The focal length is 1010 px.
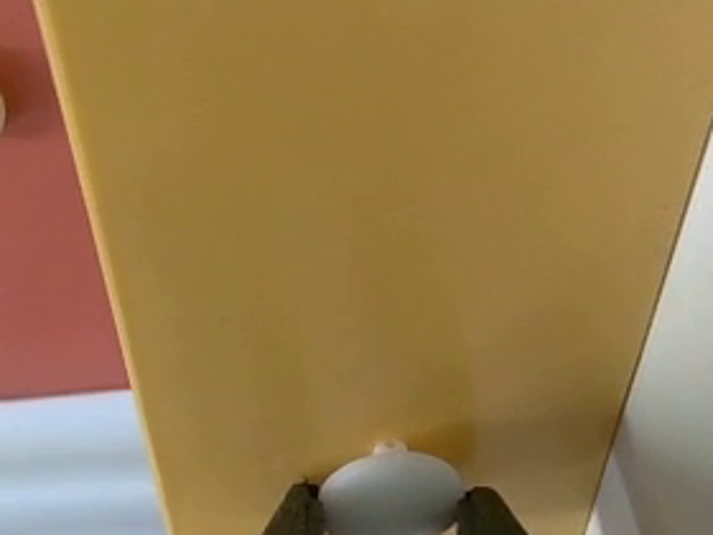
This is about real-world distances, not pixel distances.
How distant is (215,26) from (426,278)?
40mm

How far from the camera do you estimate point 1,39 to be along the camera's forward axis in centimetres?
21.0

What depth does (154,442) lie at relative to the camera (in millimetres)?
132

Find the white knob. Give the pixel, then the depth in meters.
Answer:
[393, 492], 0.136 meters

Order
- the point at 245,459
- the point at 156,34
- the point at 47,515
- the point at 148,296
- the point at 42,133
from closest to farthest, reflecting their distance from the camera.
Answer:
the point at 156,34, the point at 148,296, the point at 245,459, the point at 42,133, the point at 47,515

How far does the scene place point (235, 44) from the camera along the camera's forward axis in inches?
3.74

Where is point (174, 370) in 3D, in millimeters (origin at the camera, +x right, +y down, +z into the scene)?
(-22, 13, 123)

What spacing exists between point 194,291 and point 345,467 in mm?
38

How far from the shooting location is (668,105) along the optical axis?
107 mm

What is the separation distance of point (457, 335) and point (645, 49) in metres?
0.042

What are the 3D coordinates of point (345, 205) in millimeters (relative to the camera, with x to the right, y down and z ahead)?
(-1, -7, 109)

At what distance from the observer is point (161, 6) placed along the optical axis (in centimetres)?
9.2

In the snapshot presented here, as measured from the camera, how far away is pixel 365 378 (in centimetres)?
12.8

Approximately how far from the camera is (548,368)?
0.133 meters

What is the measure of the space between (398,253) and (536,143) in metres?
0.020

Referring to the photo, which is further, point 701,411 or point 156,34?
point 701,411

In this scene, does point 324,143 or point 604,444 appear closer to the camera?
point 324,143

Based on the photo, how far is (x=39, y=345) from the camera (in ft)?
0.864

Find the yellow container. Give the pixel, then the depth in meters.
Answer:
[373, 121], 0.103 meters
